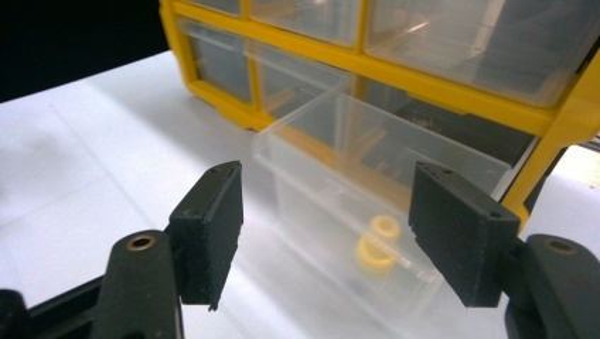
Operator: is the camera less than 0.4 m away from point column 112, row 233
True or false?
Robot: True.
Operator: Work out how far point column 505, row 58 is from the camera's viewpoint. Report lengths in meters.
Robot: Approx. 0.157 m.
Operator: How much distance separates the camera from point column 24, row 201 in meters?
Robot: Approx. 0.281 m.
